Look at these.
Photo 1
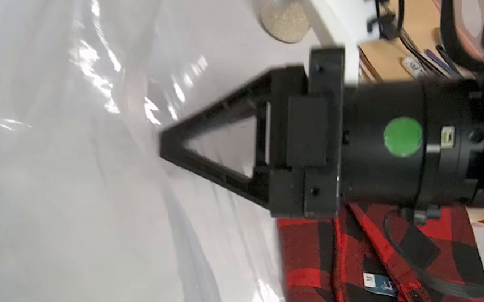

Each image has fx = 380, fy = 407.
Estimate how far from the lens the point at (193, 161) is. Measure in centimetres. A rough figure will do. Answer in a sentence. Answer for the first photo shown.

The range from the camera to the point at (193, 161) is 20cm.

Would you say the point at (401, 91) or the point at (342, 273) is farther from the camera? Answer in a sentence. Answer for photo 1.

Of the point at (401, 91) and the point at (342, 273), the one farther from the camera is the point at (342, 273).

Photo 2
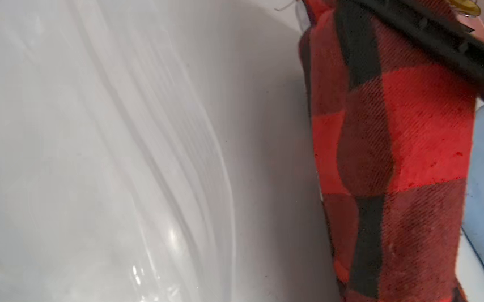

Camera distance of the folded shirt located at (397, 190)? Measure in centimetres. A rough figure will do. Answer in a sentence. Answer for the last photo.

The folded shirt located at (397, 190) has a depth from the camera of 16cm.

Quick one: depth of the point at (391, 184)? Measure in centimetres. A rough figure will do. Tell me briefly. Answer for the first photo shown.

The point at (391, 184) sits 16cm from the camera.

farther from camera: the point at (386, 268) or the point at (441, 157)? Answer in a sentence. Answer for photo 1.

Of the point at (386, 268) and the point at (441, 157), the more remote from the camera is the point at (386, 268).

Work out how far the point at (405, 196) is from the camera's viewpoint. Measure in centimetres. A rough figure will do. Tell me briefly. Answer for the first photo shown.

The point at (405, 196) lies at roughly 16cm from the camera.

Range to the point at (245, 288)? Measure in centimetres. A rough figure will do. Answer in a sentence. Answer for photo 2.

Relative to the camera, the point at (245, 288) sits at a depth of 21cm.

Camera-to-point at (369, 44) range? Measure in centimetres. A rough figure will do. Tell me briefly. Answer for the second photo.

The point at (369, 44) appears at a camera distance of 17cm.

